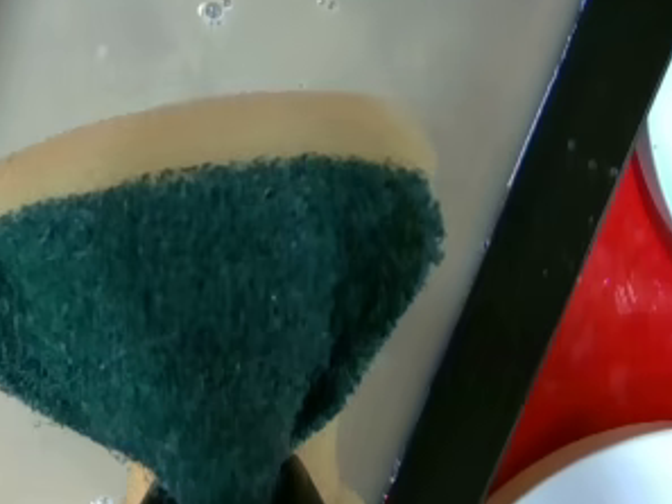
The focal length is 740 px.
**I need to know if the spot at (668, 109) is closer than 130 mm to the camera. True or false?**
False.

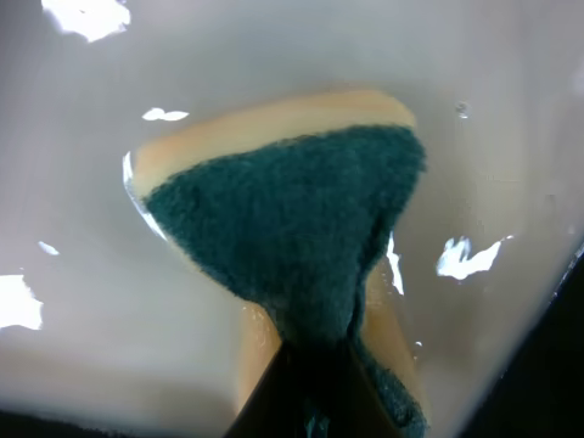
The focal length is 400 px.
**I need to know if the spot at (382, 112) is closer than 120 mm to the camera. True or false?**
True.

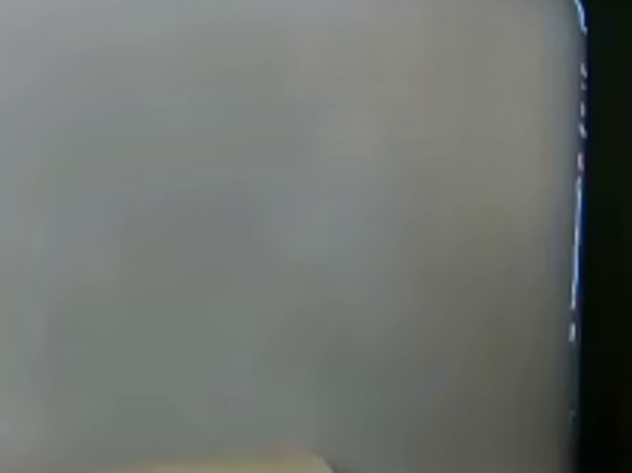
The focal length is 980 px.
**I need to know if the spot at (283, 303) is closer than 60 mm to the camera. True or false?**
False.

